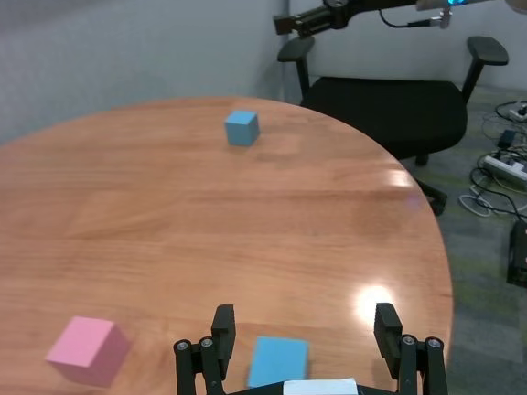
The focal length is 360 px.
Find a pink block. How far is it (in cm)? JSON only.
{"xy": [88, 354], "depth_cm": 21.1}
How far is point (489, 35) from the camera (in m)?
1.164
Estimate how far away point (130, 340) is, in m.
0.250
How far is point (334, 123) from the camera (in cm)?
45.5
